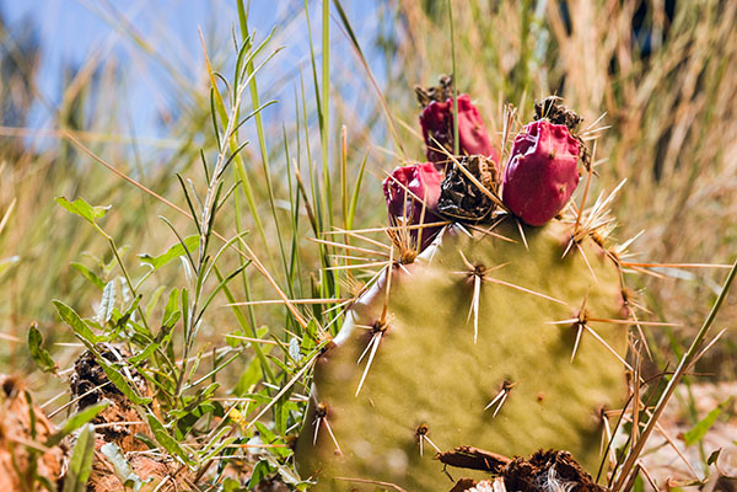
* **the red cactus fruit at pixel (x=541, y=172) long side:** 3.6 cm.
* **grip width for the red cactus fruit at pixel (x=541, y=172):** 2.6 cm.
